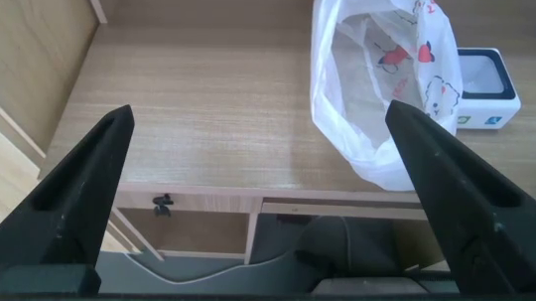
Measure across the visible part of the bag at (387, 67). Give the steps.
Actual size ≈ 18.9 cm
Edges: (311, 67), (459, 67)
Size in pixels = 459 - 311 = 148 px
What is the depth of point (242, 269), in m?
1.057
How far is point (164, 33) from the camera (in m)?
0.622
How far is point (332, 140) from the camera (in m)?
0.387
